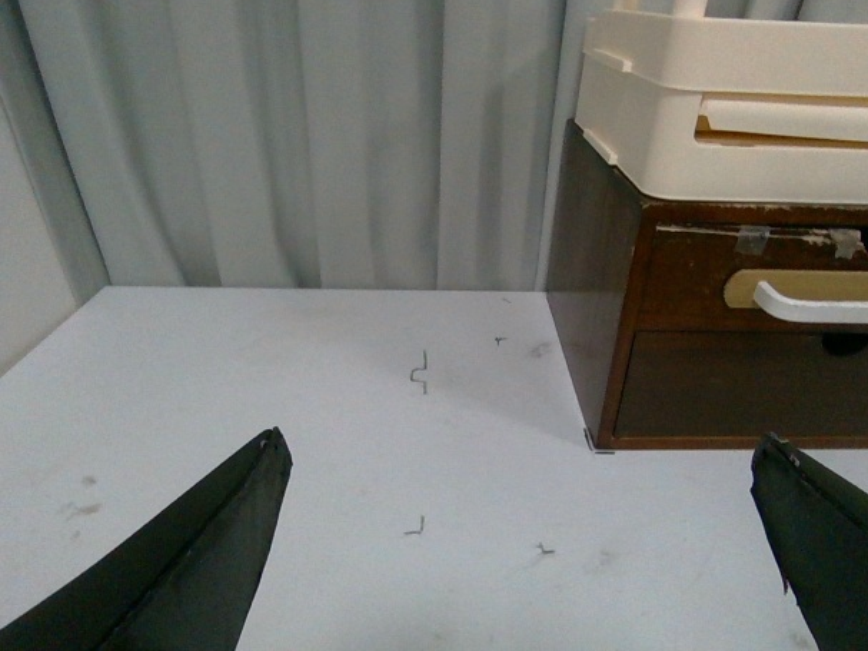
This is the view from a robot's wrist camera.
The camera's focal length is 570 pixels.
Query: The drawer located at (x=697, y=385) — how far ahead of the fingertips along the approach axis?
Result: Around 10.6 inches.
Query: Which way is the drawer located at (x=697, y=385) from the fingertips, left or right, and how far?
Result: 6.8 inches right.
